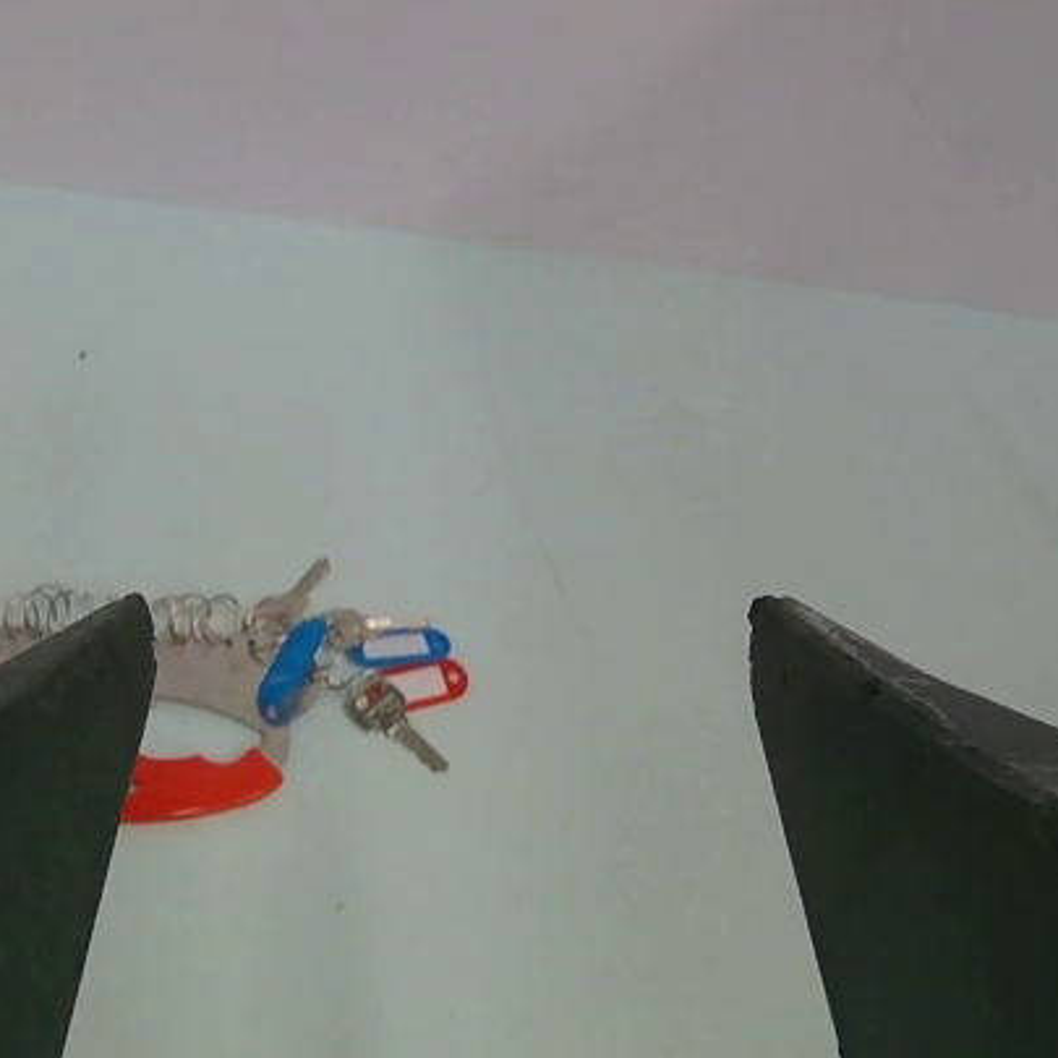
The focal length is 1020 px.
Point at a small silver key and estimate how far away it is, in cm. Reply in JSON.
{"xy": [377, 706], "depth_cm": 44.2}
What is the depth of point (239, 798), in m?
0.398
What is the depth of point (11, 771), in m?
0.103
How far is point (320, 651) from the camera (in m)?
0.455
